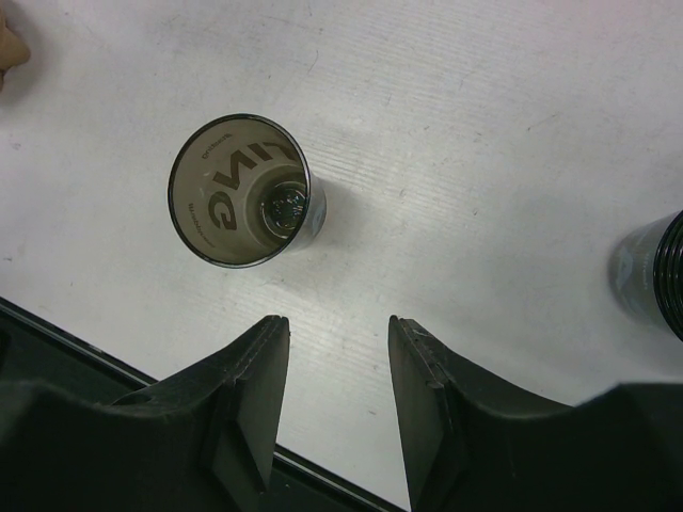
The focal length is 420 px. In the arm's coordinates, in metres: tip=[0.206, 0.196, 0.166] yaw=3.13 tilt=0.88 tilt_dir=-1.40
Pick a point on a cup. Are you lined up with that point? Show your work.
Cup: at (248, 203)
Going straight down, the gripper lands at: (382, 277)
Error right in the picture: about -0.103 m
Error up in the picture: about 0.056 m
Picture right, in the arm's axes = (cos(yaw), sin(yaw)) = (cos(3.13), sin(3.13)) = (-1.000, 0.012)
Picture up, in the arm's axes = (-sin(yaw), cos(yaw)) = (-0.012, -1.000)
Move = error right * picture right + error up * picture up = -0.103 * (-1.000, 0.012) + 0.056 * (-0.012, -1.000) = (0.102, -0.057) m
Goal = tip + move = (0.206, 0.196) + (0.102, -0.057) = (0.308, 0.139) m
Distance to move = sqrt(0.102^2 + (-0.057)^2) = 0.117 m
Lined up (within 0.02 m)? 0.117 >= 0.02, so no
